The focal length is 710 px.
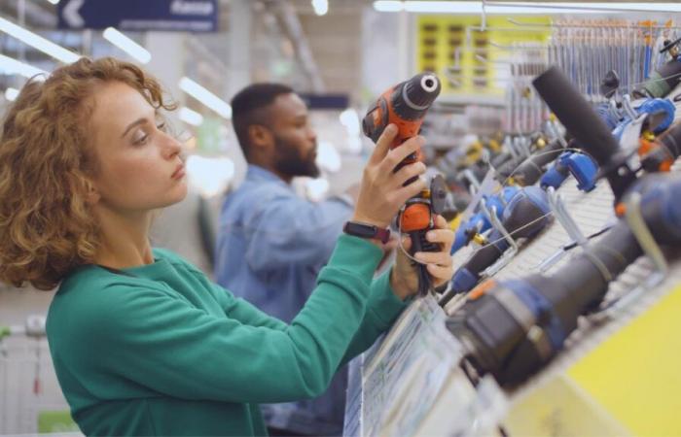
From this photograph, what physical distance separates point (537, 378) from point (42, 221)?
863mm

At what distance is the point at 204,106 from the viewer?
15320mm

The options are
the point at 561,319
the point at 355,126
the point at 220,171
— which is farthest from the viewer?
the point at 220,171

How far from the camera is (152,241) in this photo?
1.69 metres

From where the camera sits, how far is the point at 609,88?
133 centimetres

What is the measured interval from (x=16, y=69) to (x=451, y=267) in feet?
14.5

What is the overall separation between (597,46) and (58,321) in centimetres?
109

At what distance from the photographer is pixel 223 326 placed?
3.53 ft

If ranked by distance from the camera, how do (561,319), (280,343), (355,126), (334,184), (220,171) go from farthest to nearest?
(220,171)
(355,126)
(334,184)
(280,343)
(561,319)

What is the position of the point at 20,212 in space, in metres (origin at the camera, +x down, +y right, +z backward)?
(-0.01, -0.53, -1.17)

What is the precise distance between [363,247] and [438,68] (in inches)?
165

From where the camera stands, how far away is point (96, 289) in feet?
3.57

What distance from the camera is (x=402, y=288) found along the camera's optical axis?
1401 millimetres

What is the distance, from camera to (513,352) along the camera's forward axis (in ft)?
2.18

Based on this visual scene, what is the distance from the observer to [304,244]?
92.4 inches

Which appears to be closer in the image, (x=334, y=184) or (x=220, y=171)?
(x=334, y=184)

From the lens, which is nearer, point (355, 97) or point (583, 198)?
point (583, 198)

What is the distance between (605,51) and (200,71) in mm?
12805

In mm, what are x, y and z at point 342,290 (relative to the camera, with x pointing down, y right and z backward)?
(117, 4, -1146)

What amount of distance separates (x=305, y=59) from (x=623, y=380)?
1608 centimetres

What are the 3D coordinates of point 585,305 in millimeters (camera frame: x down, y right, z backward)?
(86, 242, -702)

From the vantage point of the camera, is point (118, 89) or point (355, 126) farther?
point (355, 126)

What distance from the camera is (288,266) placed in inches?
93.1
